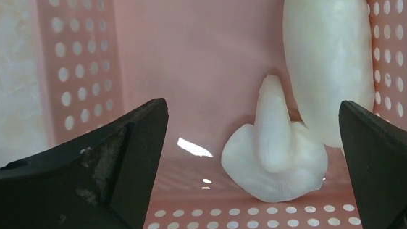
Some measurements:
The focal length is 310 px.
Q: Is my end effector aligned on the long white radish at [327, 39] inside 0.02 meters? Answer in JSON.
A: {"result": false}
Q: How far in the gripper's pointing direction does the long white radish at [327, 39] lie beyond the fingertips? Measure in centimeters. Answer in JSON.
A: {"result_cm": 5.7}
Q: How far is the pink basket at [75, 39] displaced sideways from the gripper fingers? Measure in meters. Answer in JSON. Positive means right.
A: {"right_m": -0.110}
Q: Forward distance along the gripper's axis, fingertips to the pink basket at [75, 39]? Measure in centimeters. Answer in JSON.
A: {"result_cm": 5.8}
